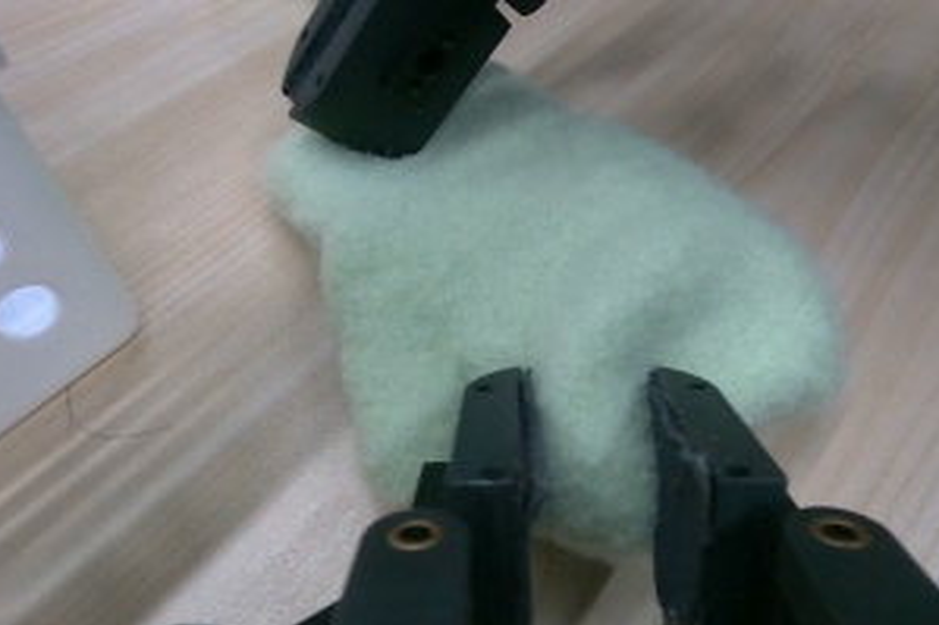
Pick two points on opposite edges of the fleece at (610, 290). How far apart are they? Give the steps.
Actual size ~ 7.7 cm
Opposite edges: (343, 380), (784, 232)
Size in the image = sqrt((784 - 343)**2 + (380 - 232)**2) = 465 px
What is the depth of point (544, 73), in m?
0.170
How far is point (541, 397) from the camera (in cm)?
9.3
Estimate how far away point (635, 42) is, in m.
0.179
